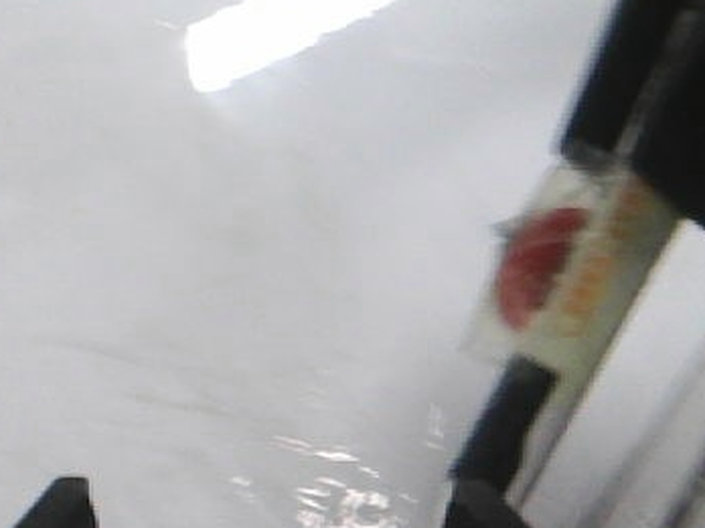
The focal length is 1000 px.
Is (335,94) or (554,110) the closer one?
(335,94)

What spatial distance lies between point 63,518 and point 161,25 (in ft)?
0.846

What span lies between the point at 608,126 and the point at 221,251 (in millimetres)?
136

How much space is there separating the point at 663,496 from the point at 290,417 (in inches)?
5.28

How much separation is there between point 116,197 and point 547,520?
0.162 meters

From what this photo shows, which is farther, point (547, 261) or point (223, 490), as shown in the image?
point (223, 490)

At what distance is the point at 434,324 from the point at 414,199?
0.051 m

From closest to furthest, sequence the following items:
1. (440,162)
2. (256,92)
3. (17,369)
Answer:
1. (17,369)
2. (256,92)
3. (440,162)

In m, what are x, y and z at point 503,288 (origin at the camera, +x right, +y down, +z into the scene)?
(0.031, 0.005, 0.210)

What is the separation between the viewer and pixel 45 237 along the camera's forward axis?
263 millimetres

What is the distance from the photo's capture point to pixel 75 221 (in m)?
0.271

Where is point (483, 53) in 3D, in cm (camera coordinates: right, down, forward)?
(5.5, -8.9, 43.1)

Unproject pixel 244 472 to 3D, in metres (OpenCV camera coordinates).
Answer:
(-0.028, 0.055, 0.260)

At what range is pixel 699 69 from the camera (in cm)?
16.9

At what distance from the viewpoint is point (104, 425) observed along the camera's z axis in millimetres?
245

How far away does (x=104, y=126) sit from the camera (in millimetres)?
294

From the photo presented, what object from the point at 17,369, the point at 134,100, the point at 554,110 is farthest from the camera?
the point at 554,110

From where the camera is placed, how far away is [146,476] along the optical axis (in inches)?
9.61

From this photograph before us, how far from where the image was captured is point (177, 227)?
0.290 meters

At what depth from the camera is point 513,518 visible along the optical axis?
4.12 inches

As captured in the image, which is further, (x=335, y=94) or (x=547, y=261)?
(x=335, y=94)

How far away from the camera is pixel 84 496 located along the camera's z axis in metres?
0.104

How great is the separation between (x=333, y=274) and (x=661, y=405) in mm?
135
